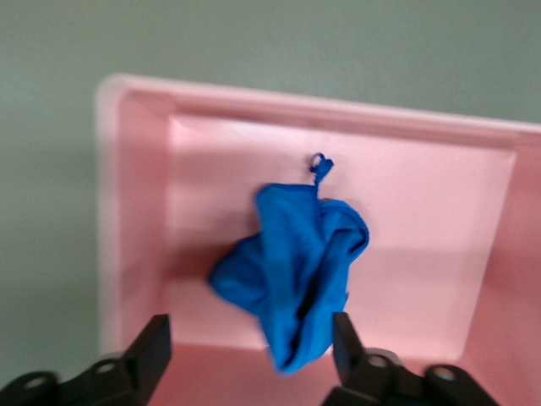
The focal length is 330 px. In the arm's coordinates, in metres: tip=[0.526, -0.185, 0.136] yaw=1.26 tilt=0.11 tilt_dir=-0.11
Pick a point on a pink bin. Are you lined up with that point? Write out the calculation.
Pink bin: pixel (444, 186)
Going straight down, the gripper lands at: (255, 246)
Gap right in the image ≈ 0.167 m
Gap up in the image ≈ 0.045 m
Image right, in the arm's axes = (cos(yaw), sin(yaw)) = (cos(1.26), sin(1.26)) = (0.306, 0.952)
Image up, in the arm's axes = (-sin(yaw), cos(yaw)) = (-0.952, 0.306)
Move = gap right * image right + gap up * image up = 0.167 * (0.306, 0.952) + 0.045 * (-0.952, 0.306) = (0.008, 0.173) m
New position = tip + move = (0.526, -0.185) + (0.008, 0.173) = (0.534, -0.012) m
Length of the move = sqrt(0.008^2 + 0.173^2) = 0.173 m
Lined up (within 0.02 m)? 0.173 >= 0.02, so no
